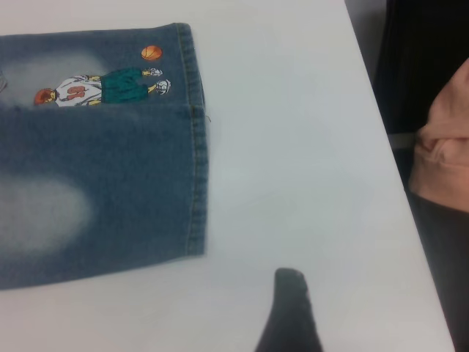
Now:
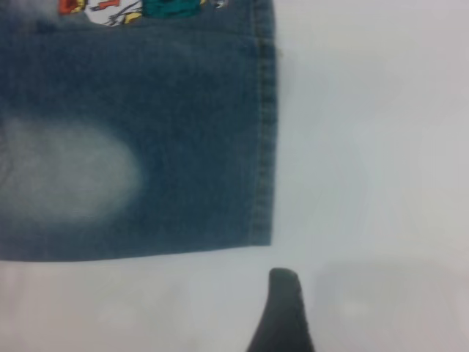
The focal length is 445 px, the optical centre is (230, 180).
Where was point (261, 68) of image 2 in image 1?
[194, 125]
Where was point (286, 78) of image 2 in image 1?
[213, 134]
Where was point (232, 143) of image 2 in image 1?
[171, 180]
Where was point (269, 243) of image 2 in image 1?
[203, 252]
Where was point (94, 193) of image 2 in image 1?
[49, 229]
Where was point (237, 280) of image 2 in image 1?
[175, 288]
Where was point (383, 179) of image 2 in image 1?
[296, 198]
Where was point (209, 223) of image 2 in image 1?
[151, 243]
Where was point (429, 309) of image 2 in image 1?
[347, 297]
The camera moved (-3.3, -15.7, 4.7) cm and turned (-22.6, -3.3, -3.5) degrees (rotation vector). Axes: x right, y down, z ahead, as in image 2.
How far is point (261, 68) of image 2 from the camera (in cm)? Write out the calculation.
Match in image 1: (194, 125)
Lens distortion: small
With the camera's turn undone = (194, 125) rotated by (22.6, 3.3, 3.5) degrees = (227, -74)
Disparity in y = -74 - 68 = -142 px
Pixels from centre = -74 - 180 = -254 px
Depth = (focal length * move down - pixels from centre * move ahead) / disparity = (445 * (-15.7) - (-254) * 4.7) / (-142) = (-6986.5 - (-1193.8)) / (-142) = -5792.7 / (-142) = 40.8 cm
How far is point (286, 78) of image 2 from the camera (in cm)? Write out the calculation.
Match in image 1: (213, 134)
Lens distortion: small
With the camera's turn undone = (213, 134) rotated by (22.6, 3.3, 3.5) degrees = (248, -62)
Disparity in y = -62 - 78 = -140 px
Pixels from centre = -62 - 180 = -242 px
Depth = (focal length * move down - pixels from centre * move ahead) / disparity = (445 * (-15.7) - (-242) * 4.7) / (-140) = (-6986.5 - (-1137.4)) / (-140) = -5849.1 / (-140) = 41.8 cm
